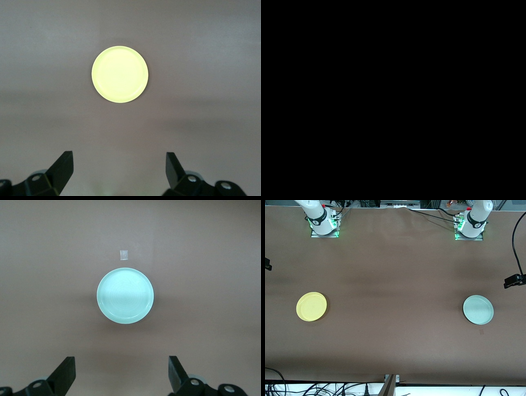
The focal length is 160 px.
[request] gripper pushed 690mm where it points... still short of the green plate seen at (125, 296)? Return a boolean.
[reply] False
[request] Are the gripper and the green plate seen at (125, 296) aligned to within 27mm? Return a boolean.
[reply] False
